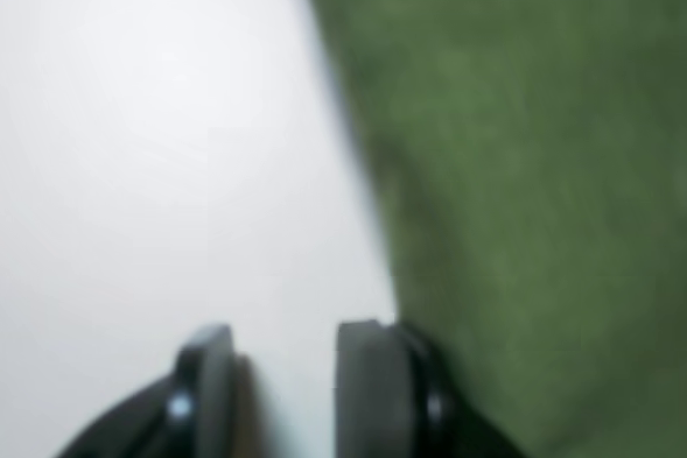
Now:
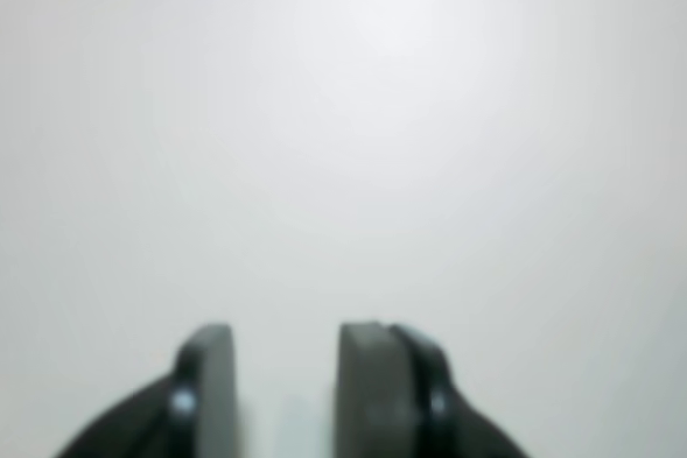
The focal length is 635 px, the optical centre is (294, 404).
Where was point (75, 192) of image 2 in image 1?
out of view
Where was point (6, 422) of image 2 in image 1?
out of view
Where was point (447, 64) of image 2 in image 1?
out of view
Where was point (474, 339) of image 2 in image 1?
out of view
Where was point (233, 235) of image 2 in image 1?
out of view
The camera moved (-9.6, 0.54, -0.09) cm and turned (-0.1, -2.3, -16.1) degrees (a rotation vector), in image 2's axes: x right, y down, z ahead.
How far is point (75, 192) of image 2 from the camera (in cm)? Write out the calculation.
Match in image 1: out of view, so can't triangulate
Depth by eye ≈ 13.7 cm
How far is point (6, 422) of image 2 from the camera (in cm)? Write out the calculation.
Match in image 1: out of view, so can't triangulate
Depth by eye ≈ 14.2 cm
